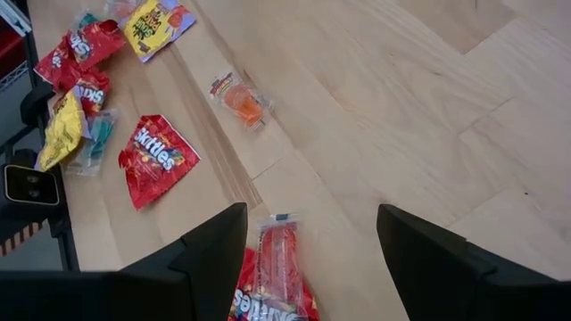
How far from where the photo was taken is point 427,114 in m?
0.207

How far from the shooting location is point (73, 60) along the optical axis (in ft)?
1.128

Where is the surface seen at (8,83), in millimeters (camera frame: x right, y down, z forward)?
(-1395, -399, 1440)

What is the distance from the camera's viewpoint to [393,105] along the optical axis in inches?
8.58

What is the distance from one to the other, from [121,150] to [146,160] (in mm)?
55

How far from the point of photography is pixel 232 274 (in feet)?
0.278

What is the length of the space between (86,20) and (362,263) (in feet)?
1.457

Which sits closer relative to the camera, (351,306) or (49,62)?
(351,306)

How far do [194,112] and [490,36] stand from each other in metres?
0.252

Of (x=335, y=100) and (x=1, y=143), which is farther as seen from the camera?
(x=1, y=143)

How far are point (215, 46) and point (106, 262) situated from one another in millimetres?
232

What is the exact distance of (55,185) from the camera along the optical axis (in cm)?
29.5

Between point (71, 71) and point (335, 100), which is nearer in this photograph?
point (335, 100)

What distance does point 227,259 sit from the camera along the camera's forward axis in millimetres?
79

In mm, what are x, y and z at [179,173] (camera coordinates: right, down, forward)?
(-95, 10, 259)

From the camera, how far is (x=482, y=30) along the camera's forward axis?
0.214m

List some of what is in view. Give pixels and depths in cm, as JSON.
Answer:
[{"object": "red packet", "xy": [274, 276], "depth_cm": 19.2}, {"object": "wooden worktop", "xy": [402, 106], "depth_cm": 21.5}, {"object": "yellow packet", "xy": [153, 21], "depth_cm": 33.3}]

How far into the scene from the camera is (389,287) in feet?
0.591
